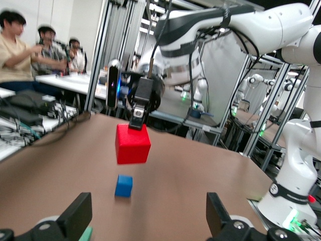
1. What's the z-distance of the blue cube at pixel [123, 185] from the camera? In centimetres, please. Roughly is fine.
It's about 64 cm away.
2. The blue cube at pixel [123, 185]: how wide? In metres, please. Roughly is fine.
I'd put it at 0.05 m.
